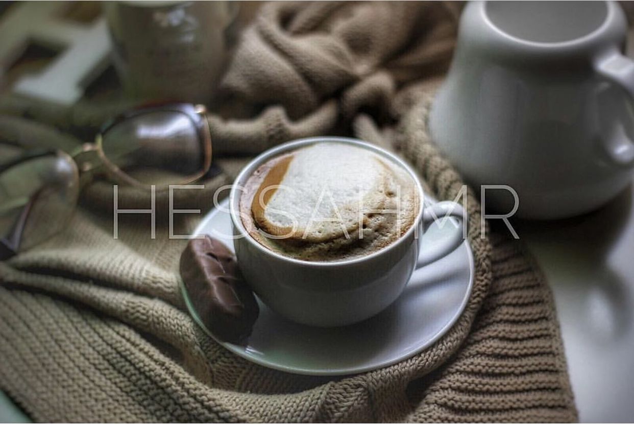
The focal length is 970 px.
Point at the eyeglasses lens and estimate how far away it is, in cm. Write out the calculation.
Pixel: (156, 147)
Endpoints: (102, 141), (203, 151)
Size in pixels = sqrt((203 - 102)^2 + (151 - 141)^2) = 101 px
True size: about 6.3 cm
Depth = focal length * true size / size in pixels = 970 * 6.3 / 101 = 60.5 cm
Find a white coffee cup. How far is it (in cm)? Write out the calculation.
Pixel: (343, 276)
Endpoints: (239, 266), (461, 241)
Size in pixels = sqrt((461 - 239)^2 + (266 - 241)^2) = 223 px
True size: about 10.4 cm
Depth = focal length * true size / size in pixels = 970 * 10.4 / 223 = 45.2 cm
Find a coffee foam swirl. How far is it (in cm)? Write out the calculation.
Pixel: (328, 202)
Endpoints: (240, 207), (417, 198)
Size in pixels = sqrt((417 - 240)^2 + (207 - 198)^2) = 177 px
True size: about 8.4 cm
Depth = focal length * true size / size in pixels = 970 * 8.4 / 177 = 46.0 cm
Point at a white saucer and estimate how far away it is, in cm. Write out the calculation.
Pixel: (366, 337)
Endpoints: (206, 332), (465, 304)
Size in pixels = sqrt((465 - 206)^2 + (332 - 304)^2) = 261 px
True size: about 12.7 cm
Depth = focal length * true size / size in pixels = 970 * 12.7 / 261 = 47.2 cm
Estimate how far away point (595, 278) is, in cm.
50.8
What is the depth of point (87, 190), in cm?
57.9
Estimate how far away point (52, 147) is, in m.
0.61
